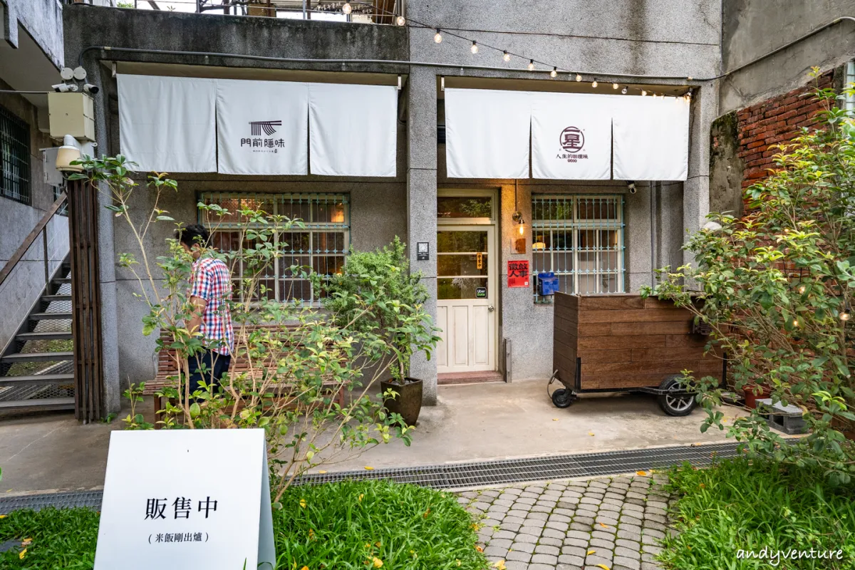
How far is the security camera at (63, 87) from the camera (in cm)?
587.5
